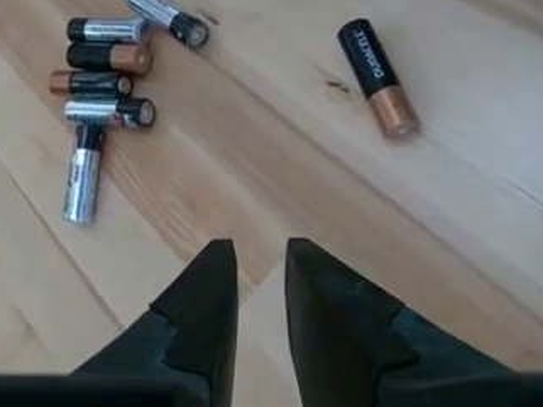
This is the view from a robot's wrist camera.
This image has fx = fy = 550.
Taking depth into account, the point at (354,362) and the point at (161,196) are 19.8 cm apart.
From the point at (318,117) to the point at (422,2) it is 6.0 cm.
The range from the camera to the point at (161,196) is 25.5 cm.
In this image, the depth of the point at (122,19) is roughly 26.7 cm.
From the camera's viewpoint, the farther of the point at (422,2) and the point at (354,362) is the point at (422,2).
